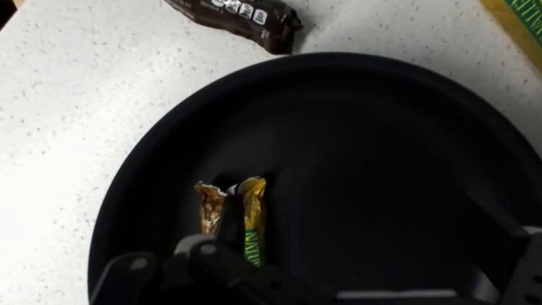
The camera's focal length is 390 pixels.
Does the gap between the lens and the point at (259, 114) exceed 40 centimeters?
nope
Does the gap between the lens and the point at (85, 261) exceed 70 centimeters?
nope
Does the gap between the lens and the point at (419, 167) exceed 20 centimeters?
yep
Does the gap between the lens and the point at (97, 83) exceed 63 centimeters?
nope
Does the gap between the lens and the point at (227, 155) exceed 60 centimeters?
nope
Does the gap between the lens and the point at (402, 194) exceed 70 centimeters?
nope
